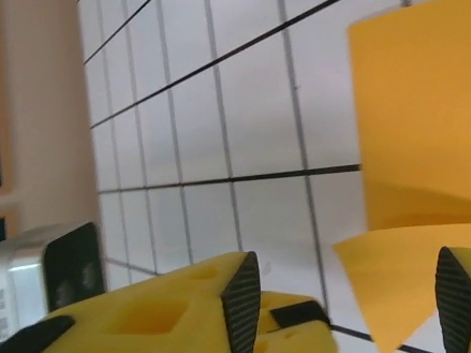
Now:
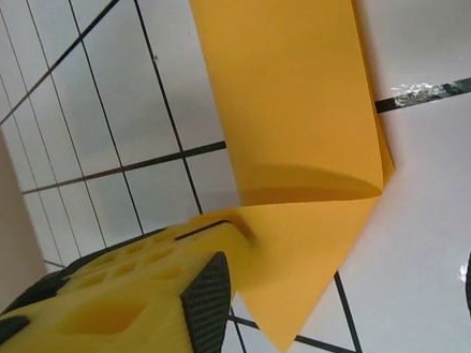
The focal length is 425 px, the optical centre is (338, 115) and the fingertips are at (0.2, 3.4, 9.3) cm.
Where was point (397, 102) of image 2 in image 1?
out of view
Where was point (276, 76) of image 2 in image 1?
[427, 117]
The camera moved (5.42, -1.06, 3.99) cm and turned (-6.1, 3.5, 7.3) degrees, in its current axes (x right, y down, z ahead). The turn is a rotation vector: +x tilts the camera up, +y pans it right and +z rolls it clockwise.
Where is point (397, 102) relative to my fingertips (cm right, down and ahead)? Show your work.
Same point in image 1: out of view, so can't triangulate
Depth by eye ≈ 13.6 cm
Right of the camera = (x − centre x) × depth / focal length = (397 − 338) × 13.6 / 425 = 1.9 cm
Down from the camera = (y − centre y) × depth / focal length = (102 − 115) × 13.6 / 425 = -0.4 cm
From the fingertips = (right, down, depth) − fingertips = (1.9, -0.4, 13.6) − (0.2, 3.4, 9.3) = (1.7, -3.8, 4.3) cm
Between the fingers? no
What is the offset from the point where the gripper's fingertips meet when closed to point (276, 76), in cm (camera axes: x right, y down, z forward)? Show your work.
Same point in image 1: (427, 117)
Lens distortion: small
Without the rotation = (427, 117) rotated by (6.1, -3.5, -7.3) degrees = (397, 62)
Shift in x = 397 − 276 = 121 px
Pixels from centre = 397 − 338 = 59 px
Depth = (focal length × move right − pixels from centre × move ahead) / shift = (425 × 5.42 − 59 × 3.99) / 121 = (2303.5 − 235.41) / 121 = 2068.09 / 121 = 17.1 cm
Right of the camera = (x − centre x) × depth / focal length = (276 − 338) × 17.1 / 425 = -2.5 cm
Down from the camera = (y − centre y) × depth / focal length = (76 − 115) × 17.1 / 425 = -1.6 cm
From the fingertips = (right, down, depth) − fingertips = (-2.5, -1.6, 17.1) − (0.2, 3.4, 9.3) = (-2.7, -5.0, 7.8) cm
Between the fingers? no
